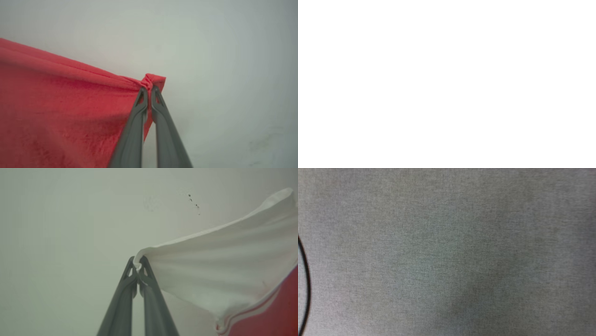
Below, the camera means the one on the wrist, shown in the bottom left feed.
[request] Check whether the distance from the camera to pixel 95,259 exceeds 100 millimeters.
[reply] yes
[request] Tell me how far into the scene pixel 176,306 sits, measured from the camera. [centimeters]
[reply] Roughly 26.5 centimeters from the viewpoint.
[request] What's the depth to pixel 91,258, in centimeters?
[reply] It's about 28.9 centimeters away.
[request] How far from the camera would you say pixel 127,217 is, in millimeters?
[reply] 278 millimeters, roughly.
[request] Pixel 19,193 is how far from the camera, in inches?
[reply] Maybe 15.6 inches.
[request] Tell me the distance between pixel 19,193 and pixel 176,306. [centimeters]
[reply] Estimated: 62.6 centimeters.
